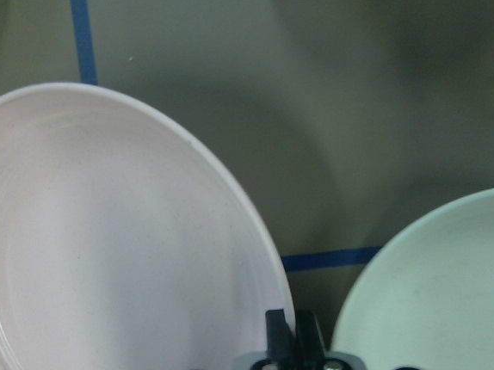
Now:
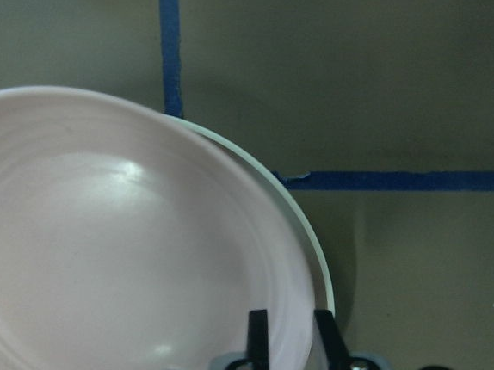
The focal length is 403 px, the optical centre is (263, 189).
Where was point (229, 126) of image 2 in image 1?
out of view
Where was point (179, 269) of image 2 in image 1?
out of view
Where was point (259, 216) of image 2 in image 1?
out of view
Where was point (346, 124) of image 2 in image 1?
out of view
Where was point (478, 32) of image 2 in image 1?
out of view
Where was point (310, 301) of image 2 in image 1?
out of view
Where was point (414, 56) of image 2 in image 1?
out of view
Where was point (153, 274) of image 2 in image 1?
out of view
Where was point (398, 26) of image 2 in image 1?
out of view
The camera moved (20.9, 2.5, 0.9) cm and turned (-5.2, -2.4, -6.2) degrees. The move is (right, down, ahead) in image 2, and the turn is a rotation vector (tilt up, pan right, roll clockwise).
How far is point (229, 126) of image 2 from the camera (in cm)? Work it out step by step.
Same point in image 1: out of view, so can't triangulate
Estimated depth ≈ 20.2 cm
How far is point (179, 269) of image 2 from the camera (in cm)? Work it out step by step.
Same point in image 1: out of view, so can't triangulate
Estimated depth ≈ 20.2 cm
